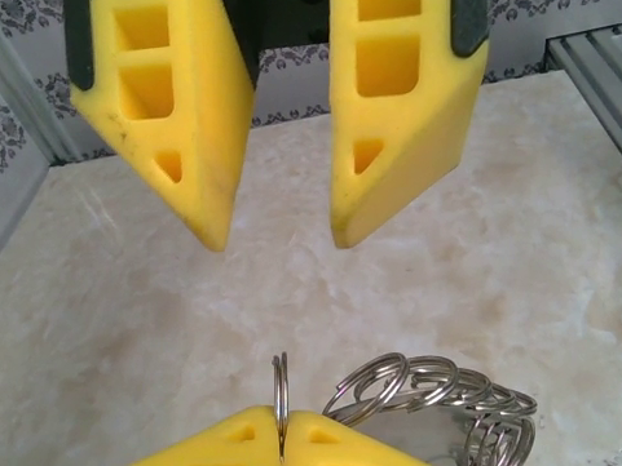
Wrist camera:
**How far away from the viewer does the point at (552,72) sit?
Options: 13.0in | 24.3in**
24.3in

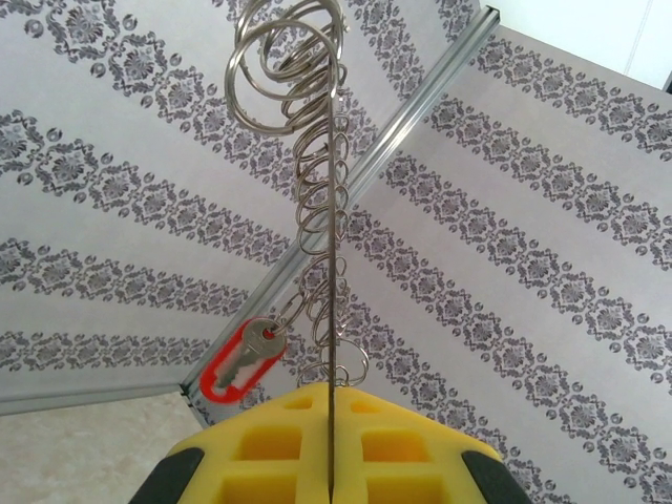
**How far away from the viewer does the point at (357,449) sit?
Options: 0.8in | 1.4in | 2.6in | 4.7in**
2.6in

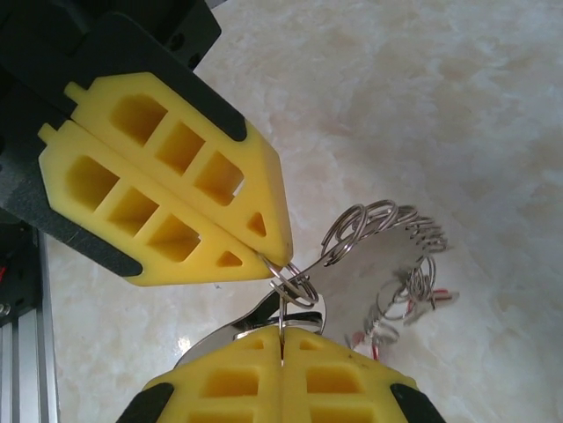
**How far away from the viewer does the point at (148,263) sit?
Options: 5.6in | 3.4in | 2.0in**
3.4in

